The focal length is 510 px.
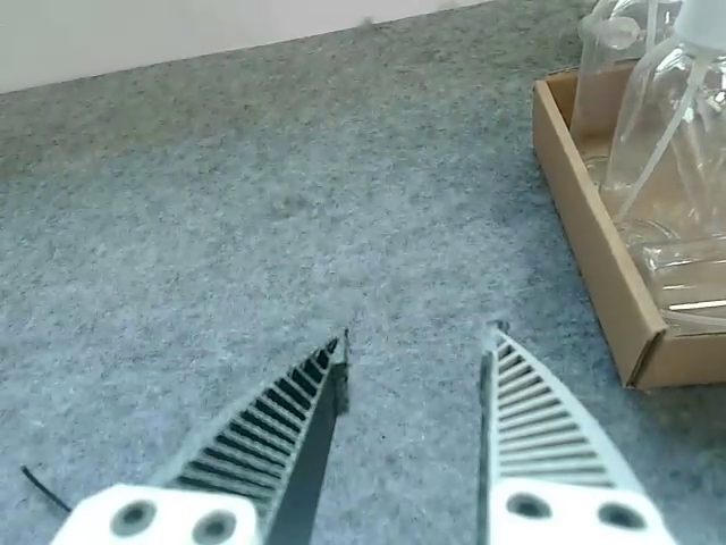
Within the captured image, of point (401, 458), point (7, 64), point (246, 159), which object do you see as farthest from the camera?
point (7, 64)

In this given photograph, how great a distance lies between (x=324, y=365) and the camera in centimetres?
12.2

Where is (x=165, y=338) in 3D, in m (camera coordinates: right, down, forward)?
(-0.099, 0.033, 0.256)

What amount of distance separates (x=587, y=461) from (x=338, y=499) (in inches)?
5.15

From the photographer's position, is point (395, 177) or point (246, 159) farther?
point (246, 159)

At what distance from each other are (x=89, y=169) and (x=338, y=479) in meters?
0.29

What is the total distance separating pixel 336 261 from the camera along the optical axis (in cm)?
26.5

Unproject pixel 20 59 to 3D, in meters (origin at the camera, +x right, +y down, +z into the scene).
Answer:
(-0.298, -0.184, 0.445)

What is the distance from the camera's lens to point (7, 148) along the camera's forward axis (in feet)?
1.33

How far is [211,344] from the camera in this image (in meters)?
0.25

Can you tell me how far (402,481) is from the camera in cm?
19.1

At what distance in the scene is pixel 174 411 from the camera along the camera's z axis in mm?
229

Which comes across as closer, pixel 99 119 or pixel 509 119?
pixel 509 119

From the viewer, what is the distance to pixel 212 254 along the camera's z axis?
286 millimetres

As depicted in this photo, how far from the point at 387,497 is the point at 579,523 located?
131mm

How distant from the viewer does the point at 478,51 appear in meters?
0.36

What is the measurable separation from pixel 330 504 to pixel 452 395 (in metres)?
0.06
